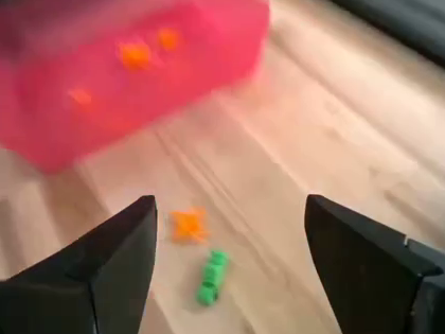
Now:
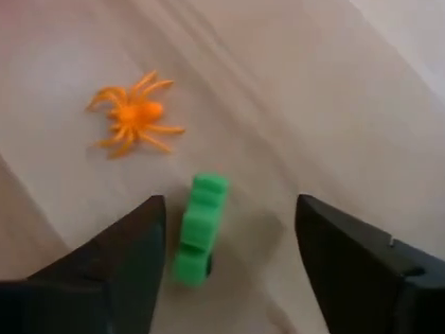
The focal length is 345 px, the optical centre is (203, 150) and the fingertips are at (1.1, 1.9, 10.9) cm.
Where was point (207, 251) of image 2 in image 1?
[215, 286]
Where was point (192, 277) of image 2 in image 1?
[207, 298]
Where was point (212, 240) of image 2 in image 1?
[217, 281]
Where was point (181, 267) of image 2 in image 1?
[202, 293]
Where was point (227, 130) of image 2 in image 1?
[230, 235]
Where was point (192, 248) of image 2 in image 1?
[208, 283]
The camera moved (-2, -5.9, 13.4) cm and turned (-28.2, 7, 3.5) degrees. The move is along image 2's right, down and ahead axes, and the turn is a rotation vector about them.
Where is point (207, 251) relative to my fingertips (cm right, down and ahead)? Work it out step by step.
Match in image 1: (215, 286)
Lens distortion: small
With the camera's turn undone = (215, 286) rotated by (28.2, -7, -3.5) degrees = (175, 110)
Disparity in y = 110 − 251 = -141 px
Pixels from centre = 110 − 150 = -40 px
Depth = (focal length × move down − pixels from centre × move ahead) / disparity = (345 × (-5.9) − (-40) × 13.4) / (-141) = (-2035.5 − (-536)) / (-141) = -1499.5 / (-141) = 10.6 cm
Right of the camera = (x − centre x) × depth / focal length = (207 − 203) × 10.6 / 345 = 0.1 cm
Down from the camera = (y − centre y) × depth / focal length = (251 − 150) × 10.6 / 345 = 3.1 cm
Offset = (right, down, depth) − fingertips = (0.1, 3.1, 10.6) − (1.1, 1.9, 10.9) = (-1.0, 1.2, -0.3) cm
Would the fingertips close on that exact spot? maybe
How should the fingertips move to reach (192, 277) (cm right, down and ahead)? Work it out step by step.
Match in image 1: (207, 298)
Lens distortion: small
With the camera's turn undone = (207, 298) rotated by (28.2, -7, -3.5) degrees = (169, 121)
Disparity in y = 121 − 277 = -156 px
Pixels from centre = 121 − 150 = -29 px
Depth = (focal length × move down − pixels from centre × move ahead) / disparity = (345 × (-5.9) − (-29) × 13.4) / (-156) = (-2035.5 − (-388.6)) / (-156) = -1646.9 / (-156) = 10.6 cm
Right of the camera = (x − centre x) × depth / focal length = (192 − 203) × 10.6 / 345 = -0.3 cm
Down from the camera = (y − centre y) × depth / focal length = (277 − 150) × 10.6 / 345 = 3.9 cm
Offset = (right, down, depth) − fingertips = (-0.3, 3.9, 10.6) − (1.1, 1.9, 10.9) = (-1.4, 2.0, -0.3) cm
Would the fingertips close on that exact spot? no
